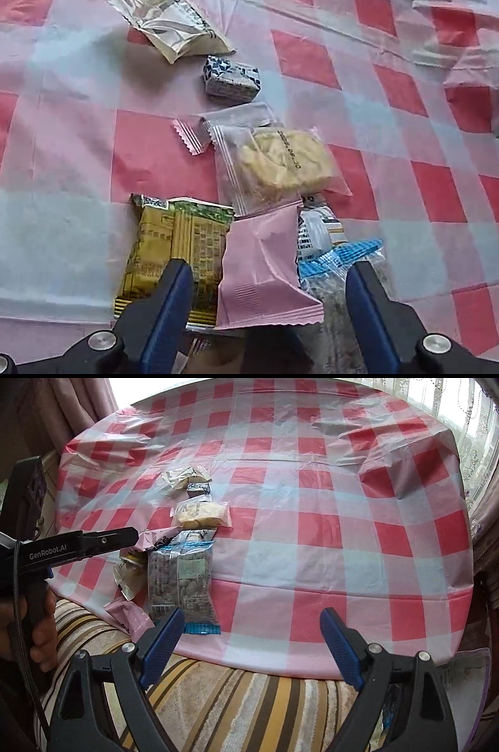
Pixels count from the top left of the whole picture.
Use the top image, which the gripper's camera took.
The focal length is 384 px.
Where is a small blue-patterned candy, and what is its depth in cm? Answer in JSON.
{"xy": [231, 77], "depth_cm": 22.6}
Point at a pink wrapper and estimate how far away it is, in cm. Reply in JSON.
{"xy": [266, 275], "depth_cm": 12.9}
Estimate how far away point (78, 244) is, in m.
0.151
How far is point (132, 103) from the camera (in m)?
0.200
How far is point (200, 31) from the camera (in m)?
0.226
